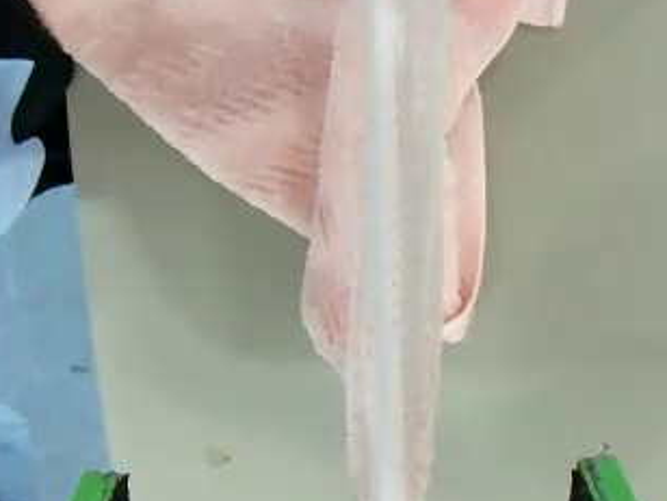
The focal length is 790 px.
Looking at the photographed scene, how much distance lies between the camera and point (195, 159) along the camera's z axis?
0.532 m

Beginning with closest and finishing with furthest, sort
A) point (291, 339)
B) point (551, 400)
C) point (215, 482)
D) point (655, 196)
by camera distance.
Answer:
point (655, 196) < point (551, 400) < point (291, 339) < point (215, 482)

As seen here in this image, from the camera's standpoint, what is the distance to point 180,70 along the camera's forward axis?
51.7 centimetres

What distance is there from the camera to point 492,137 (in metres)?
0.479

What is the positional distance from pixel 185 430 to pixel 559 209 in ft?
1.082

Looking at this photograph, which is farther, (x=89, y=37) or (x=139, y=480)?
(x=139, y=480)

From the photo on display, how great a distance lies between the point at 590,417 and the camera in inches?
19.78

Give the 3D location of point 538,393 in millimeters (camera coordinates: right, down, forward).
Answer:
(137, 96, 509)

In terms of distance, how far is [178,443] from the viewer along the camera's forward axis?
602mm

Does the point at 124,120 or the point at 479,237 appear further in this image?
the point at 124,120

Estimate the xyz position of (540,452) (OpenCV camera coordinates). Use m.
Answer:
(0.143, 0.139, 0.519)

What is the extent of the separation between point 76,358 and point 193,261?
1.286 metres

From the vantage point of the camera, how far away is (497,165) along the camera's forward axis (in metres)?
0.482

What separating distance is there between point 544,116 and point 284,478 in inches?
12.86

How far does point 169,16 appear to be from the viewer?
512mm

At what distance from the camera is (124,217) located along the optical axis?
0.569 metres

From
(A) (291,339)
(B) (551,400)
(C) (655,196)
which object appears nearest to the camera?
(C) (655,196)

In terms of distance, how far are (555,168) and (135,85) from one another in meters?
0.290

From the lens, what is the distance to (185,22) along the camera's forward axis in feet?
1.670

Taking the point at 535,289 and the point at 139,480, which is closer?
the point at 535,289

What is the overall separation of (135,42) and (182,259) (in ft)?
0.522

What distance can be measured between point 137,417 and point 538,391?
0.313 meters

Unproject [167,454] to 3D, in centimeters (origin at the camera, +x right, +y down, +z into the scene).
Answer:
(-13.4, 16.3, 60.8)
